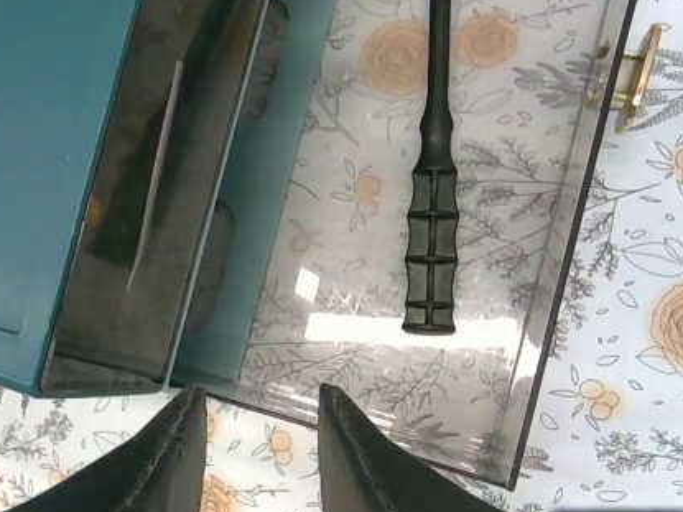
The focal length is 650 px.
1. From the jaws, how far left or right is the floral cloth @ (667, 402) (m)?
Looks like 0.169 m to the right.
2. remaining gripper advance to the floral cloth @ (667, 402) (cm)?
Roughly 6.5 cm ahead of the tips.
